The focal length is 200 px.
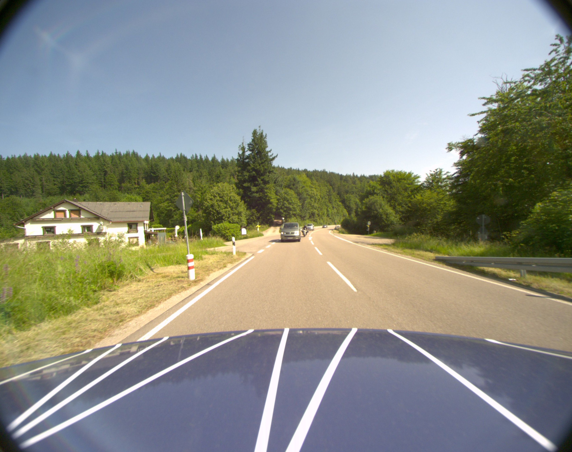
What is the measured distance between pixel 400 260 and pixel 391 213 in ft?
115

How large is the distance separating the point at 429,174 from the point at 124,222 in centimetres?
6605

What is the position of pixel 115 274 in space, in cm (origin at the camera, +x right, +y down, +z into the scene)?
(-503, 137, 590)

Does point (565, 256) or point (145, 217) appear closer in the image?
point (565, 256)

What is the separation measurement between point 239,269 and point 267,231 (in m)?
40.8

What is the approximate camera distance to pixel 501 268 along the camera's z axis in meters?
5.69

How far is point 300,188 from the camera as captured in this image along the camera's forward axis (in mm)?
75513

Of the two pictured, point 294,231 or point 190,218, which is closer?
point 294,231

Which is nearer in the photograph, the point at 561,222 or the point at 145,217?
the point at 561,222

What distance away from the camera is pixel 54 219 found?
3273 centimetres

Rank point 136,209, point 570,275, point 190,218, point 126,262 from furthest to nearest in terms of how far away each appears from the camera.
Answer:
point 190,218 → point 136,209 → point 126,262 → point 570,275

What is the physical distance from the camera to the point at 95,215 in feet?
115

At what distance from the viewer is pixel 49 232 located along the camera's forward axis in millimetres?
32706

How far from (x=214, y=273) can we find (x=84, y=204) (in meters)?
45.8

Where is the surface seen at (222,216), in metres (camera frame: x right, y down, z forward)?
(-13.65, -2.53, 42.23)

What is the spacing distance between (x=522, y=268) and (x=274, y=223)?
57108 millimetres

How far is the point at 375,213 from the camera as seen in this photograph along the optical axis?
42.0 m

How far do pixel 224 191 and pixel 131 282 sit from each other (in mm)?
40959

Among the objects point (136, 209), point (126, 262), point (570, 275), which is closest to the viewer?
point (570, 275)

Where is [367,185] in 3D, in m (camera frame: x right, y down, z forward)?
(24.11, -12.76, 60.01)

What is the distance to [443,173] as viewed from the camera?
47412 mm

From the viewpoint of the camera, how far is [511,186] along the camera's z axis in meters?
14.3

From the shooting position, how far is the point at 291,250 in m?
13.7
